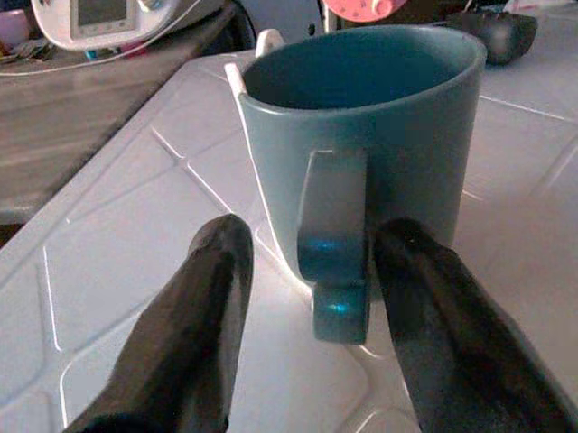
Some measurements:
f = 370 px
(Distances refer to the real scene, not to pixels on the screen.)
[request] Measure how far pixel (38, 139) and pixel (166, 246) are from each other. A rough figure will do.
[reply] 26 cm.
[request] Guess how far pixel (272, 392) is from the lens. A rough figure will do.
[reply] 12 cm.
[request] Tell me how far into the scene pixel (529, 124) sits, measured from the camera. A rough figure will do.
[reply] 23 cm.
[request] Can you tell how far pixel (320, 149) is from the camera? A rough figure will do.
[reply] 10 cm.
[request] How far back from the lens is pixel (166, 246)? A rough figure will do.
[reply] 20 cm.
